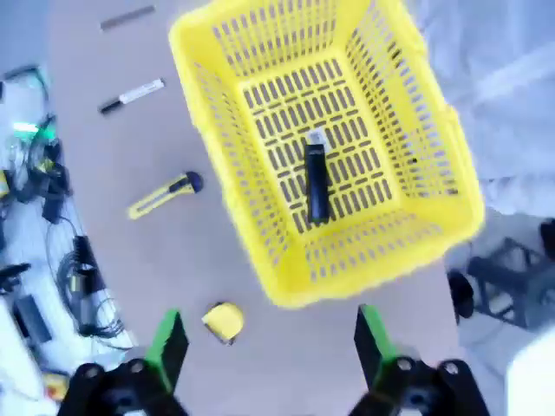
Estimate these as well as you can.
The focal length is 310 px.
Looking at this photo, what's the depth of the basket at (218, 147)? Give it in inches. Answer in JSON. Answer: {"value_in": 12.3}
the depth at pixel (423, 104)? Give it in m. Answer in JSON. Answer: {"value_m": 0.318}
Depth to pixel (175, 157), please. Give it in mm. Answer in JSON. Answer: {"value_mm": 503}
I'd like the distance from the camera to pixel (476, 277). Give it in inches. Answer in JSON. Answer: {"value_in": 51.4}
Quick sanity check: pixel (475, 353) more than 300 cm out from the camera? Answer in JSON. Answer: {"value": false}
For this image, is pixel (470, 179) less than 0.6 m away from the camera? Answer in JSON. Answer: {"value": true}
